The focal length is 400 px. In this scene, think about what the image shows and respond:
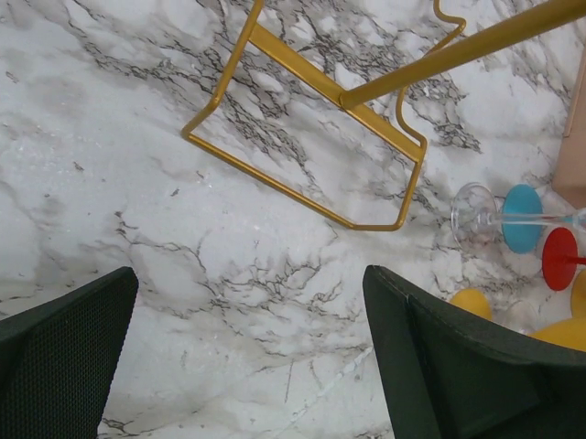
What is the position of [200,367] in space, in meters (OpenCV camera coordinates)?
(-0.060, 0.095, 0.250)

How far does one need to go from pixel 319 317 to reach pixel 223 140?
0.147m

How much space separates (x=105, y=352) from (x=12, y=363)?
0.045m

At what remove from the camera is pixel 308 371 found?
0.294 m

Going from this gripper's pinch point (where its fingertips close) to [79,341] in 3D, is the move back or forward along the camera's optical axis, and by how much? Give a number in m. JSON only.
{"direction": "back", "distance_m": 0.049}

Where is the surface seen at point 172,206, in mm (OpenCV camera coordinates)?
(-74, -8, 239)

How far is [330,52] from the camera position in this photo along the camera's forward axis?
0.300m

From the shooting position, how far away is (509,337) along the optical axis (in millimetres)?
82

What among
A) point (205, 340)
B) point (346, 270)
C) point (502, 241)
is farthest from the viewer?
point (502, 241)

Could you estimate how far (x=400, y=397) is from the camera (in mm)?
113

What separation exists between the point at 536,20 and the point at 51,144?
227 mm

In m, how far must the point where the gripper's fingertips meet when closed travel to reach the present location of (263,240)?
0.125

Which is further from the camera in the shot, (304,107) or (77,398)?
(304,107)

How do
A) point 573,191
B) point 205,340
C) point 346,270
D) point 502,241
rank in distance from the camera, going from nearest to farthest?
point 205,340 → point 346,270 → point 502,241 → point 573,191

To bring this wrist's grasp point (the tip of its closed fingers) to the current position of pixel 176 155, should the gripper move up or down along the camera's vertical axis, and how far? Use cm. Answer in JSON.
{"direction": "up", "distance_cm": 6.0}

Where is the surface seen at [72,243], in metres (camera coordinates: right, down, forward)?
(-0.122, 0.013, 0.210)

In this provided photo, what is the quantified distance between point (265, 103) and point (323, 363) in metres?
0.196

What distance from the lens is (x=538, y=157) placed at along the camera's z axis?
0.454 meters

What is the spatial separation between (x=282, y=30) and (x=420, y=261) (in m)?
0.221

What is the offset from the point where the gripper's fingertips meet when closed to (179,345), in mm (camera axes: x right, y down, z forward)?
(-54, 58, 95)

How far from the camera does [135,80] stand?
0.227m

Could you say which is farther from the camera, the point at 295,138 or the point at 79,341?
the point at 295,138

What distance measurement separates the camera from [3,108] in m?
0.192

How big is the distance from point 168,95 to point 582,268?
53.0cm

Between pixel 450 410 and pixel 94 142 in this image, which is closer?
pixel 450 410

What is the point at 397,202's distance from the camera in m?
0.340

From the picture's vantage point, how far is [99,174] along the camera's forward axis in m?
0.217
